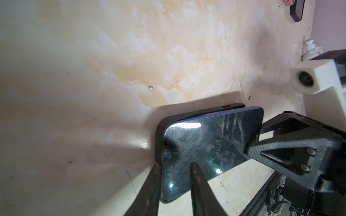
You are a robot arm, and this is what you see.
Aligning the claw with the black phone case seen at column 158, row 142 in the tool frame takes 1 centimetre to the left and 2 centimetres up.
The along-axis distance from the fingertips to the black phone case seen at column 158, row 142 works out to 1 centimetre.
